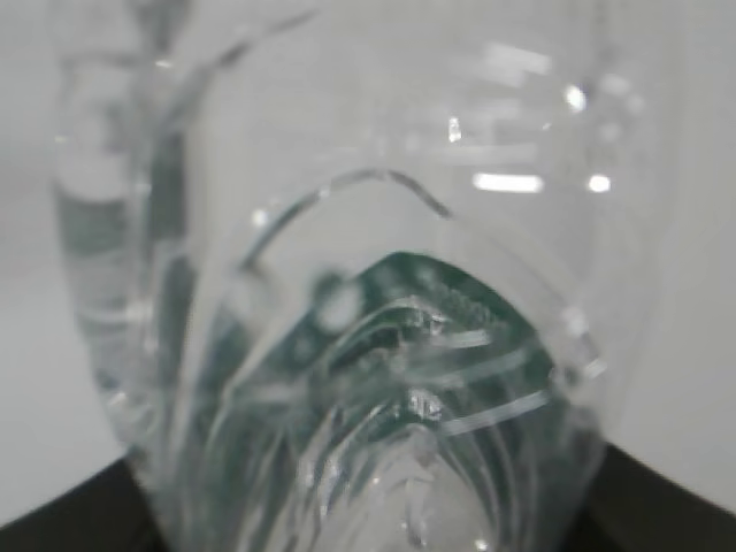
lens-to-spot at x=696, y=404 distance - 16.1 inches
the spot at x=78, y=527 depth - 2.5 inches
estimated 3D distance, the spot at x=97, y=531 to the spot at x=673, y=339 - 16.8 inches
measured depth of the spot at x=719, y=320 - 15.8 inches
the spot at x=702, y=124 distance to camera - 15.6 inches
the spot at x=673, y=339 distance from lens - 16.1 inches
